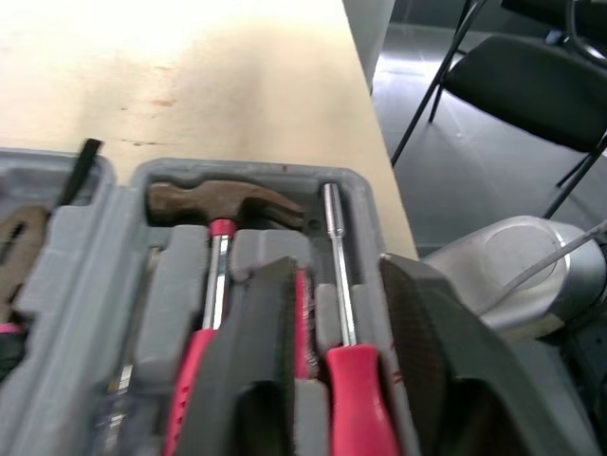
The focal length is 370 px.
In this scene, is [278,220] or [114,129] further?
[114,129]

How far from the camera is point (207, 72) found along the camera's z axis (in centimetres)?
28.0

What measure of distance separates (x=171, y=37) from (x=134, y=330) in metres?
0.26

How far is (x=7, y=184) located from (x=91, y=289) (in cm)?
8.3

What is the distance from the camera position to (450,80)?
0.93 meters

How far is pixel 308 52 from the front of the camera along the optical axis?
1.032 feet

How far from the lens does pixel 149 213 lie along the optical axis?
0.575 ft

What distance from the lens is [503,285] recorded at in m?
0.28

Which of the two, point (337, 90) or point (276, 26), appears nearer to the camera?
point (337, 90)

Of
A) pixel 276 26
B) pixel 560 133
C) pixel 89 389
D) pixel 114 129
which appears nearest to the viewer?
pixel 89 389

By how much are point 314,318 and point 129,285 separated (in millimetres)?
76

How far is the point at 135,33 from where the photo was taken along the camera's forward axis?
0.30 m

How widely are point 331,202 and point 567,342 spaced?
0.23 meters

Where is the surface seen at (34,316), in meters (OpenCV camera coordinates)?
(-0.099, 0.031, 0.134)

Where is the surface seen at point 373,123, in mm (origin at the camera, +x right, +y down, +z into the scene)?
(46, -75, 263)

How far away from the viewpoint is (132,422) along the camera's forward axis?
122mm

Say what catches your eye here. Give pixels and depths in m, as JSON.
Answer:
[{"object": "black chair", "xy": [530, 76], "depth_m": 0.925}, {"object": "screwdriver handle", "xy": [357, 399], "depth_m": 0.128}]

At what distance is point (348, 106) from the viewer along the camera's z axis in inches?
10.72
